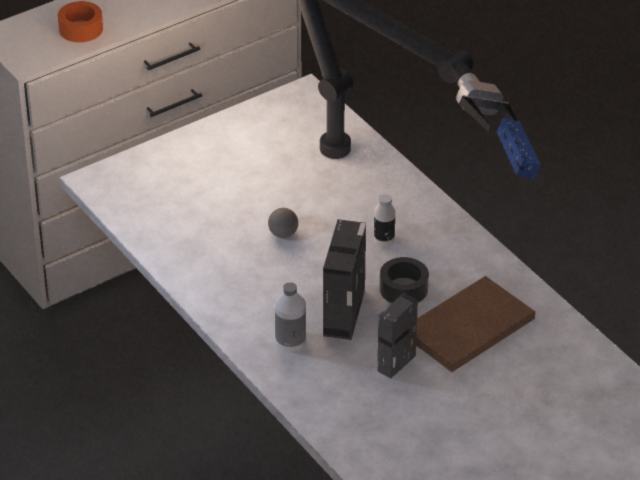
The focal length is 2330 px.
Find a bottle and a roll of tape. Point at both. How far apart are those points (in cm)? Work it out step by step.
Bottle: pixel (290, 319), depth ≈ 504.5 cm
Roll of tape: pixel (403, 271), depth ≈ 527.8 cm
Gap across the image ≈ 27.3 cm
Depth gap = 527.8 − 504.5 = 23.3 cm
Distance = √(gap across the image² + depth gap²) = √(27.3² + 23.3²) = 35.9 cm
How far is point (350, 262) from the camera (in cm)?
502.4
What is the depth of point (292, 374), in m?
5.06
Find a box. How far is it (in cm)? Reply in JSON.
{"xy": [397, 335], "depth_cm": 498.0}
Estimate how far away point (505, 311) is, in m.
5.17
